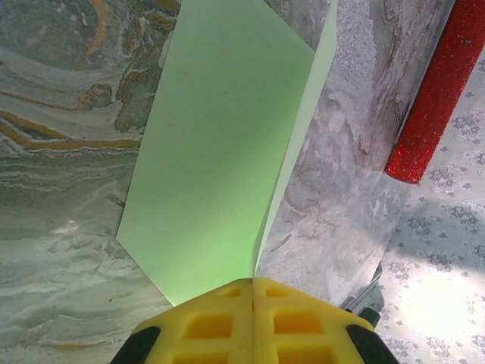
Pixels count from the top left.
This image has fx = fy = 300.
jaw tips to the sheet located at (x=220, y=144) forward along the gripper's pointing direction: 0.052 m
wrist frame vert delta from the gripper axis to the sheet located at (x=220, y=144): up by 0.032 m
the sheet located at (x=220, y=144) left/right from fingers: left by 0.013 m
